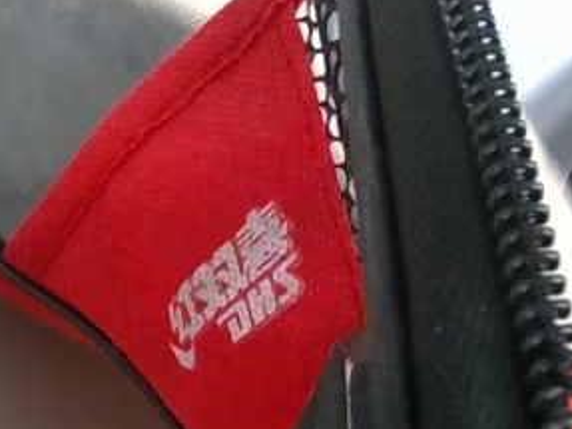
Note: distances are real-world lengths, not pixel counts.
Query: From pixel (154, 226), how far is pixel (405, 40)? Tell me briefly.
Result: About 7.8 centimeters apart.
Query: If I'm looking through this camera, how far away is pixel (405, 40)? Tell me briefly.
Result: It's 7.6 centimeters away.
Query: What's the z-distance of pixel (154, 226) from the camera? Tell me briefly.
Result: It's 14.4 centimeters away.
Query: From the camera's point of view, which is nearer: pixel (507, 332) or pixel (266, 232)? Tell me briefly.
Result: Pixel (507, 332) is closer to the camera.
Query: How far away from the viewer does pixel (499, 86) sit? Tell me briefly.
Result: I'd estimate 7.3 centimeters.
Query: How long would a straight line from pixel (507, 332) to pixel (505, 402) be? Tell me briefly.
Result: That's roughly 0.6 centimeters.
Query: Give me the depth of pixel (353, 88). Tell me briefly.
Result: Estimated at 8.0 centimeters.
